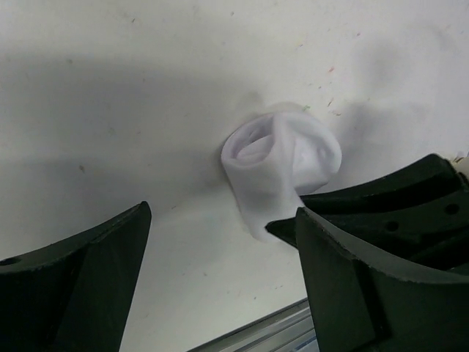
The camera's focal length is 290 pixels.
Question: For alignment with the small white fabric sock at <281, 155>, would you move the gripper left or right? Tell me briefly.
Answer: It's right for the small white fabric sock at <281, 155>.

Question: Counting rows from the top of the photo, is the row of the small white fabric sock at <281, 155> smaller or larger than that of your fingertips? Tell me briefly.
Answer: The row number is smaller for the small white fabric sock at <281, 155>.

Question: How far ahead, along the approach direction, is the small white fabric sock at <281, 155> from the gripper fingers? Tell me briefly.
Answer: I'd say 1.8 inches.

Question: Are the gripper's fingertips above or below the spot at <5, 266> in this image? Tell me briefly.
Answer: In the image, the gripper's fingertips are above the spot at <5, 266>.

